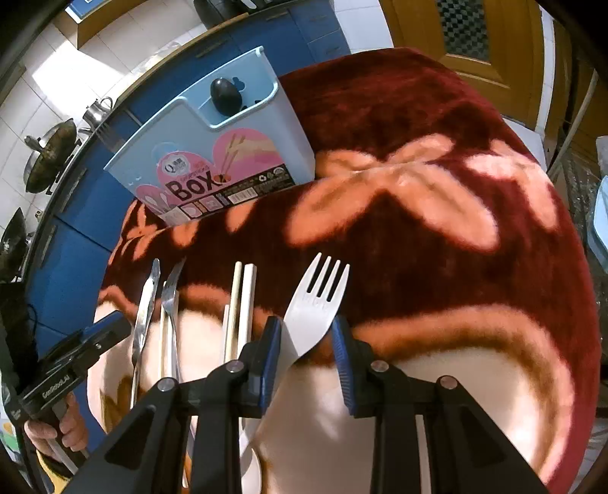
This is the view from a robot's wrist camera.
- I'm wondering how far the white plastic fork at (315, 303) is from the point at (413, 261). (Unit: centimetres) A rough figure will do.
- 6 centimetres
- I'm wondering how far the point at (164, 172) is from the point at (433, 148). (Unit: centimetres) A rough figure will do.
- 23 centimetres
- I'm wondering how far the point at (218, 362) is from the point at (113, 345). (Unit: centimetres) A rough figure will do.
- 11 centimetres
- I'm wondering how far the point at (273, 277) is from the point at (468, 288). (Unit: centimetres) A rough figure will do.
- 12 centimetres
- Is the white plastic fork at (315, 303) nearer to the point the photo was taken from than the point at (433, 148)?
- yep
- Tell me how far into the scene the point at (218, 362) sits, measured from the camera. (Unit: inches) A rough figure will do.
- 5 inches
